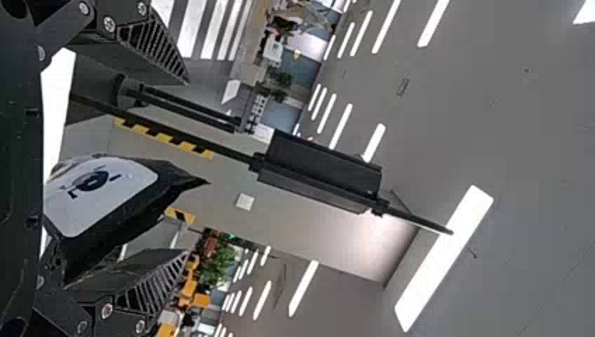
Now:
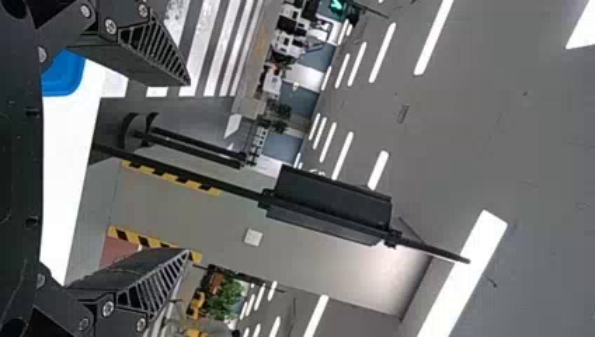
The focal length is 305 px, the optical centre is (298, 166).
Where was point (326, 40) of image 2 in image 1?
[331, 6]
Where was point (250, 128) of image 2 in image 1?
[249, 95]
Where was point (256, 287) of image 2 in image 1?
[249, 252]
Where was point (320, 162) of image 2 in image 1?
[318, 133]
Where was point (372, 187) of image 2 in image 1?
[367, 159]
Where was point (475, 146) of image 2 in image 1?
[470, 122]
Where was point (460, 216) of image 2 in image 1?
[450, 191]
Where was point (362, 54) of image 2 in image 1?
[367, 23]
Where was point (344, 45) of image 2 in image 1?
[350, 13]
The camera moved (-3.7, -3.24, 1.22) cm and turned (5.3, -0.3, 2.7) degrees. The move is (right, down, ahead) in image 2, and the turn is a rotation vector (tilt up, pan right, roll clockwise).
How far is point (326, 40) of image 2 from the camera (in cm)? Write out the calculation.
In image 1: (331, 6)
Lens distortion: small
With the camera's turn undone = (331, 6) rotated by (-5.3, 0.3, -2.7) degrees = (325, 39)
Parallax in x = 325 - 326 = -1 px, too small to triangulate
Estimated depth ~ 890.5 cm
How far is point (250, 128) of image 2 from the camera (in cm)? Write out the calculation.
In image 1: (249, 95)
Lens distortion: small
With the camera's turn undone = (249, 95) rotated by (-5.3, 0.3, -2.7) degrees = (249, 127)
Parallax in x = 249 - 250 = -1 px, too small to triangulate
Estimated depth ~ 846.7 cm
